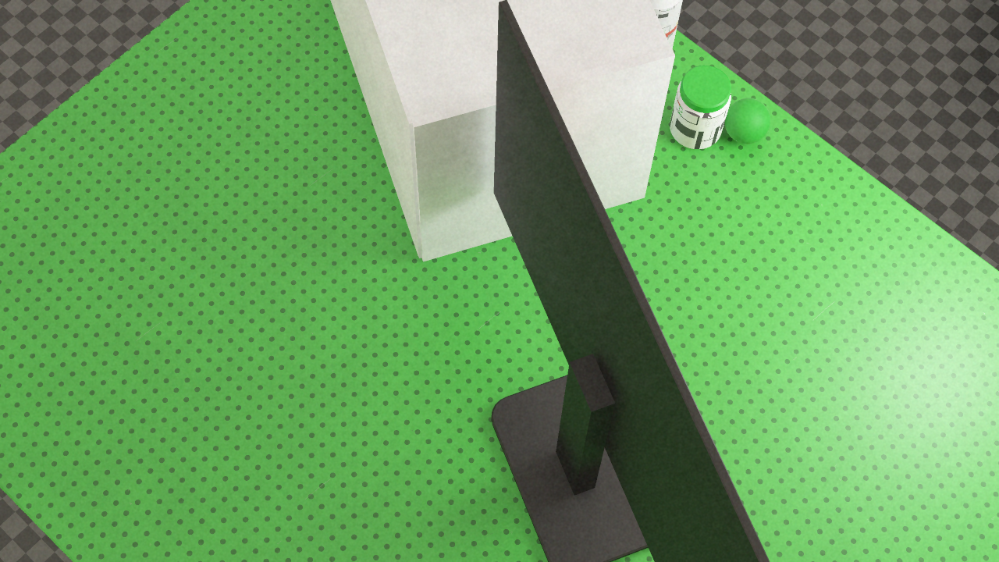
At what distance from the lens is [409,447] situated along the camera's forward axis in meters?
1.741

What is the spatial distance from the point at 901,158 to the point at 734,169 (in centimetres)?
107.1

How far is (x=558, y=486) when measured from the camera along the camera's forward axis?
171.4cm

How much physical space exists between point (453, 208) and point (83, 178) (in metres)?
0.483

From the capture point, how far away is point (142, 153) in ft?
6.226

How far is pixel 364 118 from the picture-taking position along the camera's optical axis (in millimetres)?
1924

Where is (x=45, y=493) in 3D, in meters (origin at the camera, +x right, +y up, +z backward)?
(-0.507, -0.238, -1.712)

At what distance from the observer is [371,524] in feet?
5.586

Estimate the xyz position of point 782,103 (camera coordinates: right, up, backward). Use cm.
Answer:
(53.8, 33.8, -291.0)

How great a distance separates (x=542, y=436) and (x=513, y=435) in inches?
1.29

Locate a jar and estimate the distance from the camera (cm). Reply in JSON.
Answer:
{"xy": [701, 107], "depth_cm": 182.3}

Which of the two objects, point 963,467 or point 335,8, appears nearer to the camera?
point 963,467

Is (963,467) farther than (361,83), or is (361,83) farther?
(361,83)

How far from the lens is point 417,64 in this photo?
5.212 feet

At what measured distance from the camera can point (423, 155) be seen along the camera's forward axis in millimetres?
1613

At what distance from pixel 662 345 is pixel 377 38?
0.546m

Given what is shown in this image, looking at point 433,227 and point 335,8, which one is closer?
point 433,227

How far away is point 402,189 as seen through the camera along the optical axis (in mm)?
1803
